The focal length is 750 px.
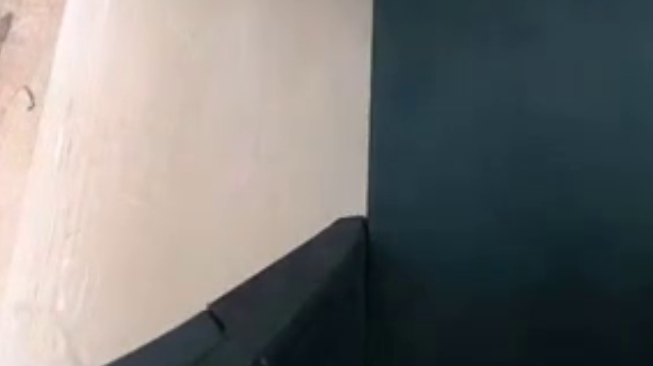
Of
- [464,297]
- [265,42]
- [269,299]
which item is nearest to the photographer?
[269,299]

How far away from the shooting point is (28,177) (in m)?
0.169

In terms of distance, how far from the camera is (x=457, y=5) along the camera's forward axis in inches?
3.95

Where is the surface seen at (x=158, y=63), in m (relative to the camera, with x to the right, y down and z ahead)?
(-0.034, -0.025, 0.165)

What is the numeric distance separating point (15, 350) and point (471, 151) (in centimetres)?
10.8

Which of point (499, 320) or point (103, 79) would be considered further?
point (103, 79)

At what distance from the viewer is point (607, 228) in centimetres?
9.4

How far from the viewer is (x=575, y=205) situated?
0.313 feet

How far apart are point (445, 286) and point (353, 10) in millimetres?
76

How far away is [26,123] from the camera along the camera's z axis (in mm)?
171

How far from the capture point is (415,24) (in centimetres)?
10.2

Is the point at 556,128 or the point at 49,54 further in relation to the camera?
the point at 49,54

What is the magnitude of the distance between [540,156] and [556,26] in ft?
0.059

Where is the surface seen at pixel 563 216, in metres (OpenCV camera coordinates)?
(0.031, 0.005, 0.096)

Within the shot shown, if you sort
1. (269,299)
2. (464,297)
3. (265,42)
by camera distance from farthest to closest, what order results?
(265,42) → (464,297) → (269,299)

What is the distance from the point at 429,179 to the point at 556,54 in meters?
0.024

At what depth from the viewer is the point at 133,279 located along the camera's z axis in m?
0.161

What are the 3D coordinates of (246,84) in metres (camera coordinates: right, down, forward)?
(-0.016, -0.021, 0.160)

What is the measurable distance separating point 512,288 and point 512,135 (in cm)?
2.0

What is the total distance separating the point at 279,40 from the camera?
159 mm

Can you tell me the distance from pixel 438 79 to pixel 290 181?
0.060 meters

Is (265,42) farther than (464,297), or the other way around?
(265,42)

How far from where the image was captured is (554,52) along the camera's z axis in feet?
0.317
